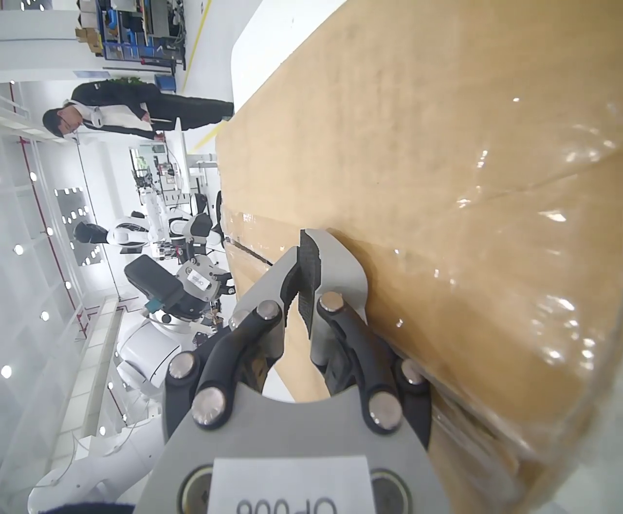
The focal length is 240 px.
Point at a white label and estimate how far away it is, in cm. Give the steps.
Position in the image: (329, 484)
Endpoints: (211, 485), (371, 485)
Size in the image = 371 - 211 = 160 px
Physical size: about 3.1 cm
Depth = focal length * physical size / size in the image = 240 * 3.1 / 160 = 4.7 cm
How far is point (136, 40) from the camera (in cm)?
373.6
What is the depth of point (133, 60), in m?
4.003
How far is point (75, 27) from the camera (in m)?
3.410
